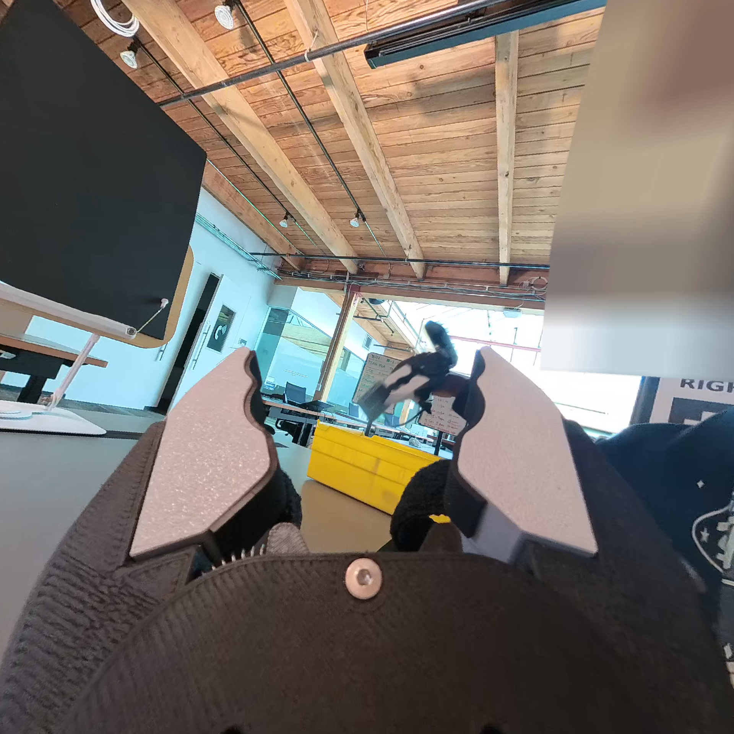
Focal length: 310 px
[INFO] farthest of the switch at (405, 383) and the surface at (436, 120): the surface at (436, 120)
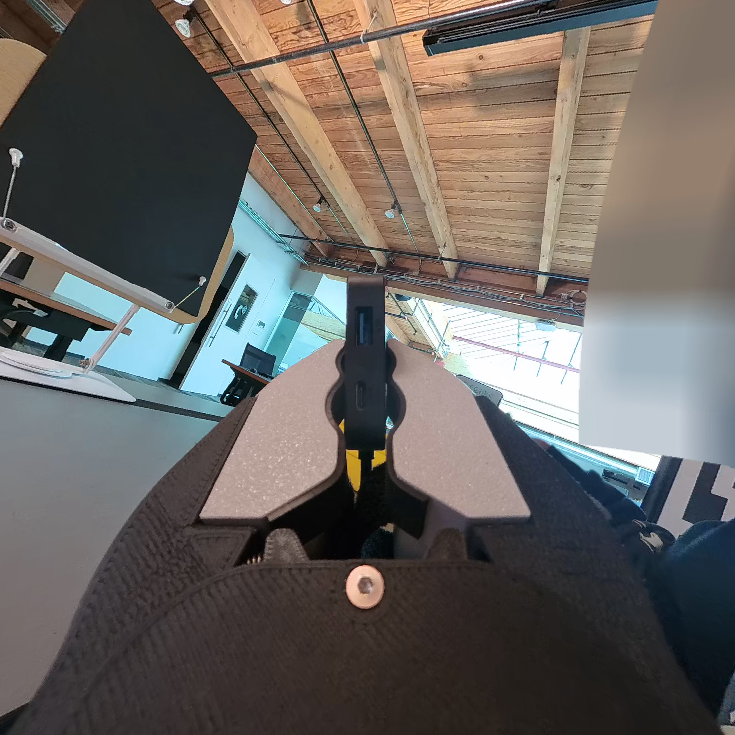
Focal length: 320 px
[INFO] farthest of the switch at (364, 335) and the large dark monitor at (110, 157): the large dark monitor
